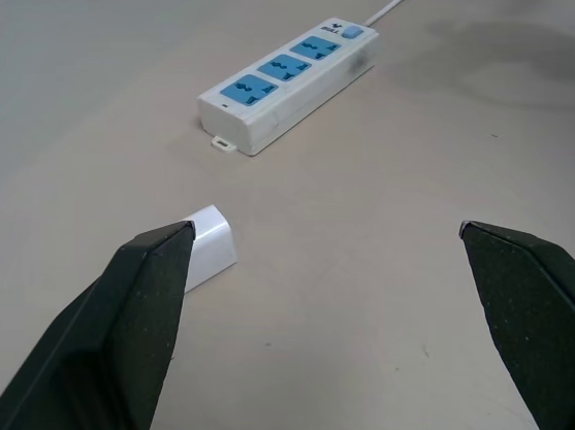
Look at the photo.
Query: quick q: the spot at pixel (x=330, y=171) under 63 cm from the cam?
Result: Yes.
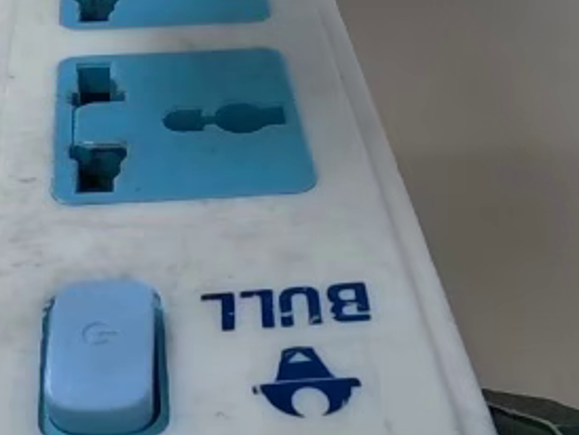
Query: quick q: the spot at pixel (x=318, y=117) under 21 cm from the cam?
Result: Yes.
